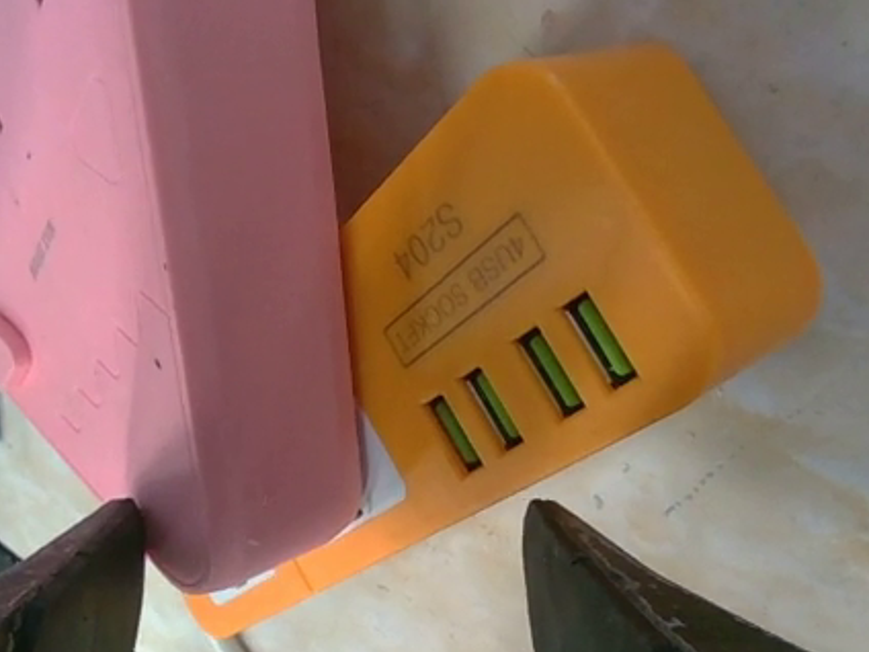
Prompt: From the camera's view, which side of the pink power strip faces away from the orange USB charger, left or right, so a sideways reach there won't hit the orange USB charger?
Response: left

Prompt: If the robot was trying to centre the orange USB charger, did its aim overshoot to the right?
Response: no

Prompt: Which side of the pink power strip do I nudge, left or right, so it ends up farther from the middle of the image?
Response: right

